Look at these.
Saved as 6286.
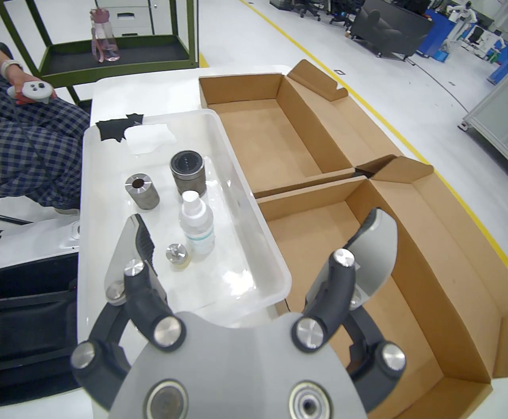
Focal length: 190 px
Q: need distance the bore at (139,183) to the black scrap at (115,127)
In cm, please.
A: Around 9.0 centimeters
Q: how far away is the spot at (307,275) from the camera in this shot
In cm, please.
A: Around 29.1 centimeters
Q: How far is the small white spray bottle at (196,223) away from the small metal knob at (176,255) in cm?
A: Around 7.1 centimeters
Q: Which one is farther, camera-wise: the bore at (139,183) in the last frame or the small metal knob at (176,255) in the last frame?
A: The bore
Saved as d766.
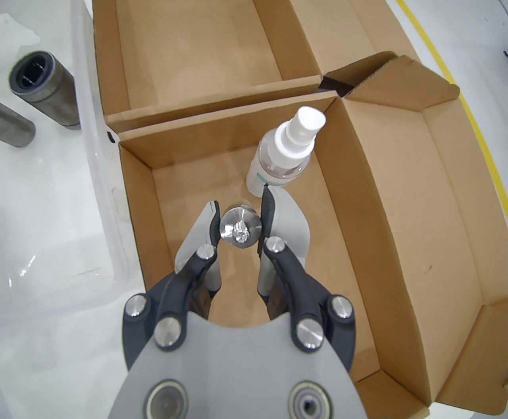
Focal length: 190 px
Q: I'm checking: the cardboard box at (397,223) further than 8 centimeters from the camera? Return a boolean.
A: True
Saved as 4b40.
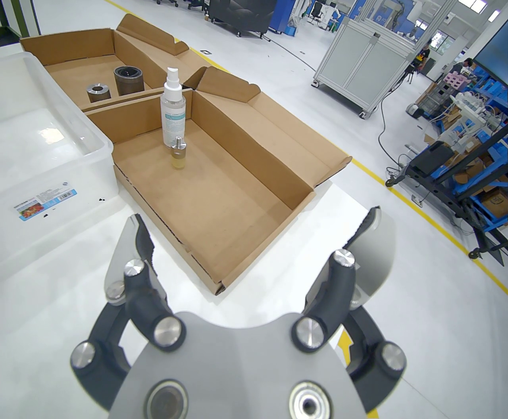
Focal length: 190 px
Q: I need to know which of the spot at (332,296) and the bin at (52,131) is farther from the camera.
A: The bin at (52,131)
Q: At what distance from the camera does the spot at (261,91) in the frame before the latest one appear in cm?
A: Around 17.8 centimeters
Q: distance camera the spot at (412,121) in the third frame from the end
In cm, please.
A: Around 183.9 centimeters
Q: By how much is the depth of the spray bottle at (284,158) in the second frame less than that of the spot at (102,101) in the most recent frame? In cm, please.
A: 18.3 centimeters
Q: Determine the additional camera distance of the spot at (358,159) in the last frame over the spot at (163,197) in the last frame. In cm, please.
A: Around 154.6 centimeters
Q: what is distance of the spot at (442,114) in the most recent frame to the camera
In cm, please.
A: Around 332.2 centimeters
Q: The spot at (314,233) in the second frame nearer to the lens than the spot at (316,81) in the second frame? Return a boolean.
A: False
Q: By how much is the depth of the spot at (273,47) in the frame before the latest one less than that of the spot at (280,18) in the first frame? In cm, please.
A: 268.9 centimeters
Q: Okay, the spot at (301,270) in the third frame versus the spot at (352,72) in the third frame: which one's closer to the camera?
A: The spot at (301,270) in the third frame
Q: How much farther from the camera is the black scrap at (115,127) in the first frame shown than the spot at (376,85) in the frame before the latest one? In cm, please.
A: 10.1 centimeters
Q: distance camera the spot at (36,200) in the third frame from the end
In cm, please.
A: Around 50.2 centimeters
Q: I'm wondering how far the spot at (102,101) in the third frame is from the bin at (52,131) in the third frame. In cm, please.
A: Around 12.3 centimeters
